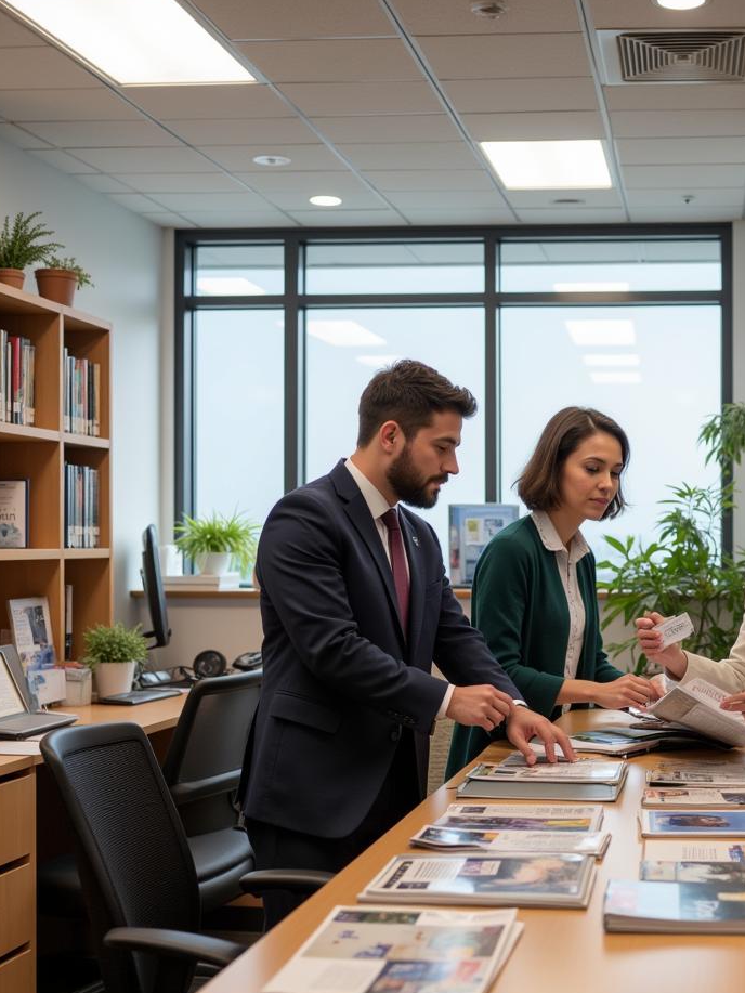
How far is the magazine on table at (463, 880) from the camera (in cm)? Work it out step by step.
Opposite edges: (373, 879), (593, 882)
True size: about 28.3 cm
Size in the image = sqrt((593 - 373)^2 + (882 - 879)^2) = 220 px
Focal length: about 1210 px
Depth = focal length * true size / size in the image = 1210 * 28.3 / 220 = 155.7 cm
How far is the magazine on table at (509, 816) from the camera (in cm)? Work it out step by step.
Opposite edges: (442, 814), (604, 819)
True size: about 25.4 cm
Size in the image = sqrt((604 - 442)^2 + (819 - 814)^2) = 162 px
Depth = focal length * true size / size in the image = 1210 * 25.4 / 162 = 189.7 cm
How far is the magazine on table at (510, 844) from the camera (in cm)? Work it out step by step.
Opposite edges: (411, 838), (607, 845)
True size: about 28.4 cm
Size in the image = sqrt((607 - 411)^2 + (845 - 838)^2) = 196 px
Depth = focal length * true size / size in the image = 1210 * 28.4 / 196 = 175.3 cm
